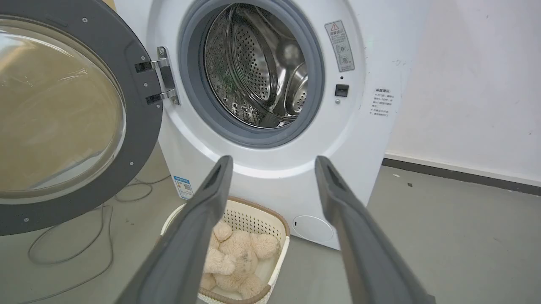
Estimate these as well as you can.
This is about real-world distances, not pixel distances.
Measured point to point, pixel (64, 143) and pixel (116, 67) are 17.4 cm apart.
Seen from the camera, pixel (237, 14) lies at a depth of 72.7 cm.
The distance between the lens and pixel (116, 67) is 40.3 cm.
The direct distance between pixel (237, 14) and pixel (257, 140) works out to 51.8 cm.
